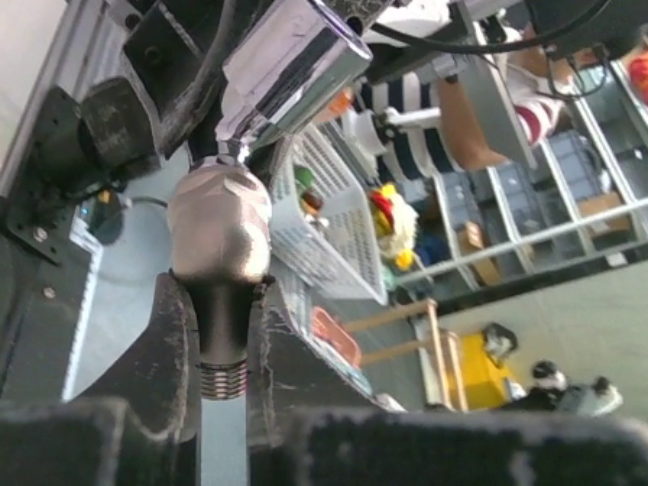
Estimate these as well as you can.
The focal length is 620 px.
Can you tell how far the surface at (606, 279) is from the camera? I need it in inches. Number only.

168.8

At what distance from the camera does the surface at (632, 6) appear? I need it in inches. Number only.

35.7

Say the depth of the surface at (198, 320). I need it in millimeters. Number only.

110

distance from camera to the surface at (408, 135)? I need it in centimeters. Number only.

174.8

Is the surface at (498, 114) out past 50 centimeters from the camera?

Yes.

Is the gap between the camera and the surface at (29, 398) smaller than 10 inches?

No.

